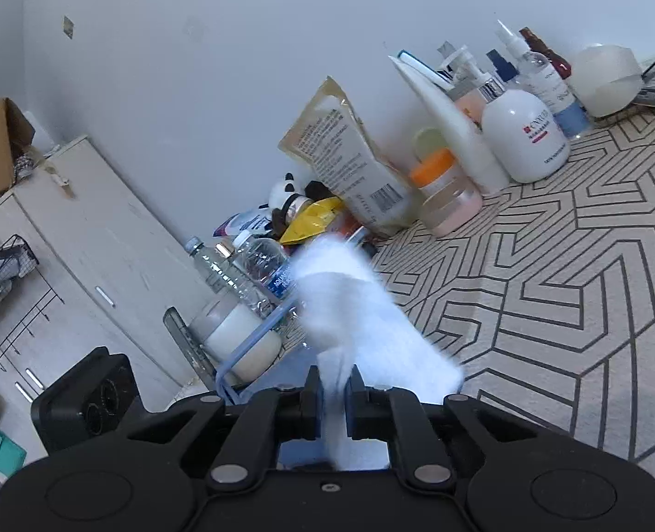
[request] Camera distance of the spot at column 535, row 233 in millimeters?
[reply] 227
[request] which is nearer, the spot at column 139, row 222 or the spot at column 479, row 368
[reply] spot at column 479, row 368
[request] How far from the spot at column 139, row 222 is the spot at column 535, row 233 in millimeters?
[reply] 1256
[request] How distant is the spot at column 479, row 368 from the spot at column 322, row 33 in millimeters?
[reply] 544
